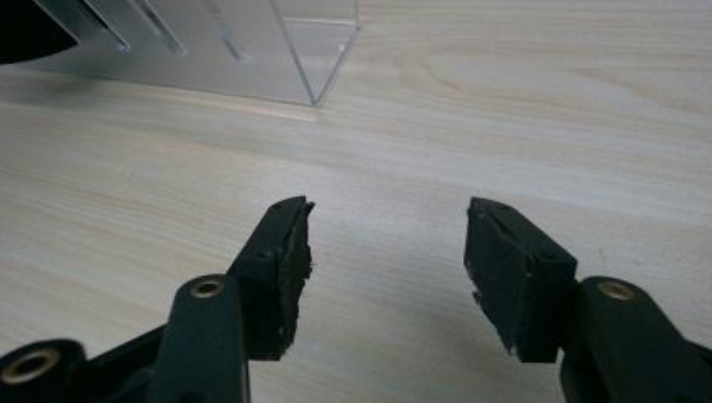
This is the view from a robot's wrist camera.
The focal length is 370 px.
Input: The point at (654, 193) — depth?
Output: 13.0 centimeters, roughly.
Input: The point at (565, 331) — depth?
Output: 7.0 centimeters, roughly.
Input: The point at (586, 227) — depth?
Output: 12.9 centimeters, roughly.
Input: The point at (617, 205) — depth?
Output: 13.0 centimeters, roughly.
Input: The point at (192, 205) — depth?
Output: 16.9 centimeters, roughly.
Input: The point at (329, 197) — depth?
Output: 15.6 centimeters, roughly.
